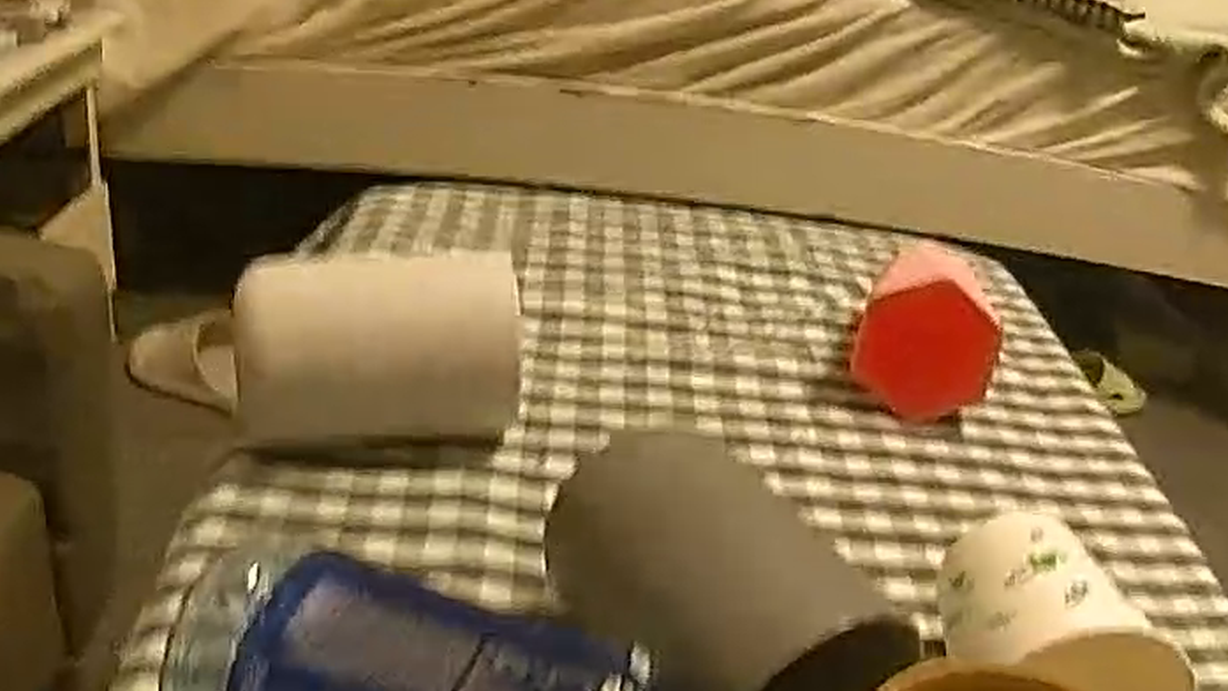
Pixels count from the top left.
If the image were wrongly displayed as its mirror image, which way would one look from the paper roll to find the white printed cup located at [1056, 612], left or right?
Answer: left
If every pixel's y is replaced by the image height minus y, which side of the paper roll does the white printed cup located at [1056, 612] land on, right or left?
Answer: right
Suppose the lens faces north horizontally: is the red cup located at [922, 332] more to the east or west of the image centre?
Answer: east
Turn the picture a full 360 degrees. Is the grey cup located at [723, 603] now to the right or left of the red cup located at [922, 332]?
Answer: left
